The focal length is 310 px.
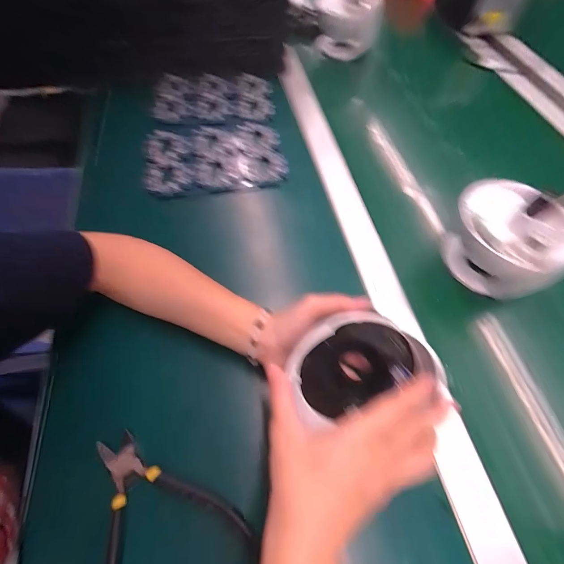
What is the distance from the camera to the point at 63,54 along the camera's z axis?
0.584m

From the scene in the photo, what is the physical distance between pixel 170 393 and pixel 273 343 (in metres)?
0.146

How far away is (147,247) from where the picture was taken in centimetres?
31.3

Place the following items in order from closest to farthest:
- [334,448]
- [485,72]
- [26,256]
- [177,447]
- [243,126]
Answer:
1. [334,448]
2. [26,256]
3. [177,447]
4. [243,126]
5. [485,72]

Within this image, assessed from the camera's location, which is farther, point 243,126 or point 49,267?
point 243,126

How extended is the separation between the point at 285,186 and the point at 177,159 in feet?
0.549

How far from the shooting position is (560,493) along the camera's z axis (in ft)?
1.807

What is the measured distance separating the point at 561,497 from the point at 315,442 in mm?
664

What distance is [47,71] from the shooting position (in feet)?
1.954

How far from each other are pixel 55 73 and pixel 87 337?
58.9 centimetres

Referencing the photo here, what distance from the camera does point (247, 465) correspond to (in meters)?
0.321

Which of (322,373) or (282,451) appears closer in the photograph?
(282,451)

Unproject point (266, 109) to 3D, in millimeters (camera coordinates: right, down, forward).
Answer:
(-27, -295, 524)

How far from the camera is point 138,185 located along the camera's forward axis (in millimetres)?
431

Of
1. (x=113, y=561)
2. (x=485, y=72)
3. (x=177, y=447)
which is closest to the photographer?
(x=113, y=561)

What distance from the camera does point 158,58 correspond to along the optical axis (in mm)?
551

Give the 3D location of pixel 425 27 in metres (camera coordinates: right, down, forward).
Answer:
(0.396, -0.703, 0.845)

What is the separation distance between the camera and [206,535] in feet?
0.837

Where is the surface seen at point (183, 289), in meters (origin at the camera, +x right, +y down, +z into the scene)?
(-0.092, 0.007, 0.287)

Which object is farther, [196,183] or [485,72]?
[485,72]

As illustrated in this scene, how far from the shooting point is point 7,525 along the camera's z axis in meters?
0.222

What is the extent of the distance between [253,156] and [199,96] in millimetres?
178

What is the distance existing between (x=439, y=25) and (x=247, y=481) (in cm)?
116.5
